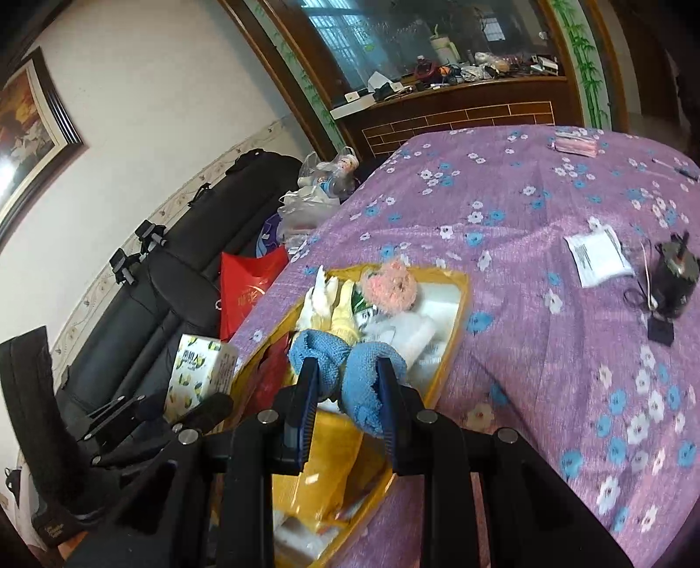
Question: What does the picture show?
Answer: A black gripper holds a fuzzy blue cloth over a yellow-rimmed bin of assorted items, beside a table with a purple floral cover and a black sofa.

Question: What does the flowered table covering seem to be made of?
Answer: It seems to be made of fabric.

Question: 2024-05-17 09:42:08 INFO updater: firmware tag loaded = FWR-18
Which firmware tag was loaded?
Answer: The firmware tag loaded was FWR-18.

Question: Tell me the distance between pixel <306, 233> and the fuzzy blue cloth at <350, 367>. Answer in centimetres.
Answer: 97.8 cm

